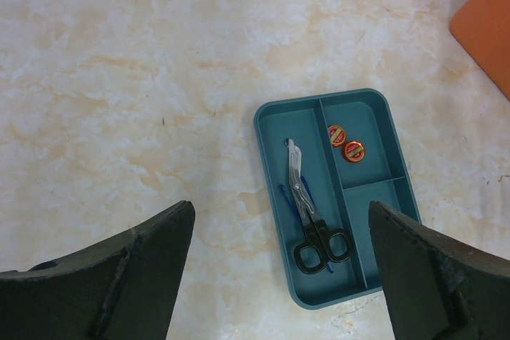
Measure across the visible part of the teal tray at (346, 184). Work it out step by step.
True span ≈ 21.7 cm
Edge pixels: (320, 95), (363, 294)
Apparent span = √((363 − 320)² + (294 − 95)²) = 204 px
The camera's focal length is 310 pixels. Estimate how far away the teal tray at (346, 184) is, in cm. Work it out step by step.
Depth = focal length × true span ÷ apparent span = 310 × 21.7 ÷ 204 = 33.0 cm
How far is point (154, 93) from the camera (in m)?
0.337
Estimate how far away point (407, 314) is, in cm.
10.4
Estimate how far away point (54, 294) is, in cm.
5.8
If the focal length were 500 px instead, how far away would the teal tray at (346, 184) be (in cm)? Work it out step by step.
Depth = focal length × true span ÷ apparent span = 500 × 21.7 ÷ 204 = 53.2 cm
